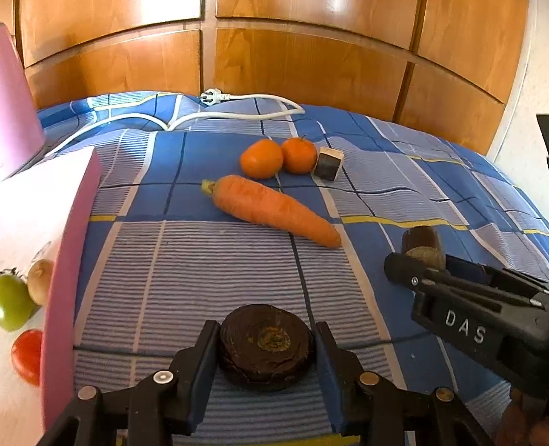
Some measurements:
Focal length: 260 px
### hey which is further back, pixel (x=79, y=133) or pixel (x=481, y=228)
pixel (x=79, y=133)

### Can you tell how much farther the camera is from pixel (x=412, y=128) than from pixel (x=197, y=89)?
103 millimeters

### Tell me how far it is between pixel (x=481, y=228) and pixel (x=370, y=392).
273 millimeters

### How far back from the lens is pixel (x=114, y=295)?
126 millimeters

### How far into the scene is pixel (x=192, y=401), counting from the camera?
61 millimeters

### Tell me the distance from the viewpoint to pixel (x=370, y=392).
64 millimeters

